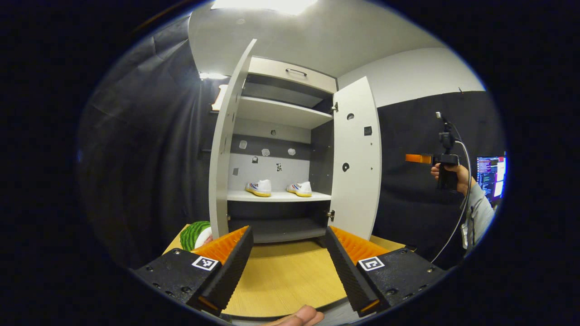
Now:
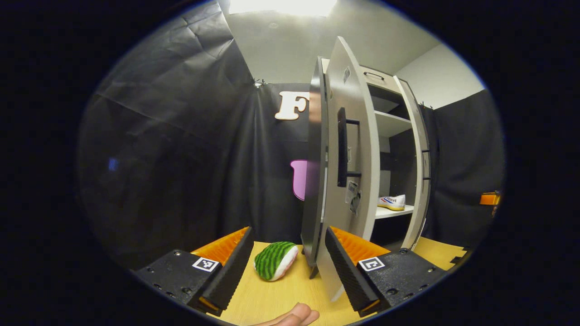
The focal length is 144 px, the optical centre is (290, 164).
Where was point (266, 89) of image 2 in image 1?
[208, 83]
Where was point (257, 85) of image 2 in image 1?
[202, 78]
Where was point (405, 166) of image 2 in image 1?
[320, 156]
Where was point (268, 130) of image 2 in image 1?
[202, 121]
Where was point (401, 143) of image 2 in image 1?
[320, 135]
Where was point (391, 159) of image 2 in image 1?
[310, 149]
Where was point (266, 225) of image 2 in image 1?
[198, 208]
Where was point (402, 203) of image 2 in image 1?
[307, 190]
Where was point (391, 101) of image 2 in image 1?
[316, 97]
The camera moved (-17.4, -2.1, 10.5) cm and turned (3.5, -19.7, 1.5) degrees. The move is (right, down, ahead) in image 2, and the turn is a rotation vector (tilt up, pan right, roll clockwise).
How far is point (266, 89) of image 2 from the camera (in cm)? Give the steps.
In image 1: (208, 83)
Lens distortion: too large to triangulate
Estimated depth ≈ 103.3 cm
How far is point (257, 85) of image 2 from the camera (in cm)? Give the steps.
In image 1: (202, 78)
Lens distortion: too large to triangulate
Estimated depth ≈ 102.0 cm
